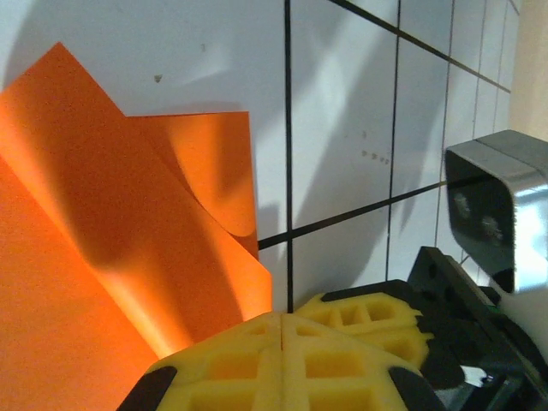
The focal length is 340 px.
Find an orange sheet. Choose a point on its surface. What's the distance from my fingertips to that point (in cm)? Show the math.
Where the fingertips would meet: at (277, 330), depth ≈ 9.4 cm
Orange sheet: at (157, 241), depth ≈ 9.3 cm
Forward = object depth - fingertip depth = 9.3 - 9.4 = -0.1 cm
Right of the fingertips ≈ -3.3 cm
Down from the fingertips ≈ -2.5 cm
Total distance = sqrt(forward^2 + right^2 + down^2) = sqrt((-0.1)^2 + (-3.3)^2 + (-2.5)^2) = 4.1 cm
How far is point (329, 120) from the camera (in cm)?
15.5
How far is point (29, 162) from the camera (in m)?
0.070
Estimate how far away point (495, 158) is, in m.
0.107
